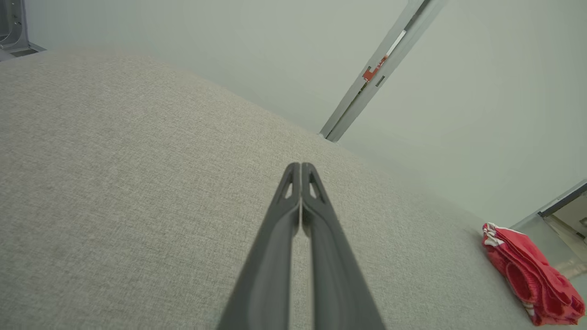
Which of point [66, 151] and point [272, 236] is the camera farther from? Tell me briefly.
Answer: Point [66, 151], by depth.
Which of point [135, 84] and point [174, 266] is the camera farther from? Tell me briefly.
Answer: Point [135, 84], by depth.
Which of point [193, 307] and point [178, 99] is the camera farther from? Tell me briefly.
Answer: Point [178, 99], by depth.
how far is it point [129, 69] to point [66, 151]
Report lengths in centimeters. Answer in a sentence.
Answer: They're about 18.4cm apart.
Point [129, 69] — depth (centimeters)? Tell me briefly.
Answer: 31.8cm, roughly.
